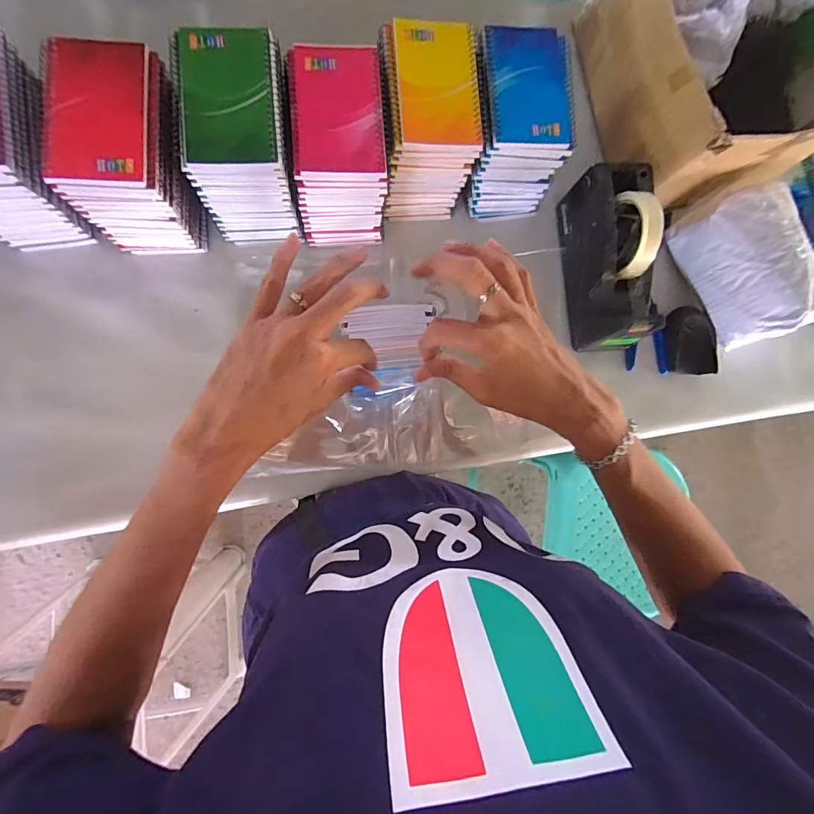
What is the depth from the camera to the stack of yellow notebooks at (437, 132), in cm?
48.3
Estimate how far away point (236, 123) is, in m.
0.40
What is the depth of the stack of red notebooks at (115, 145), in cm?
42.8
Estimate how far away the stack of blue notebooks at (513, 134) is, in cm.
49.9
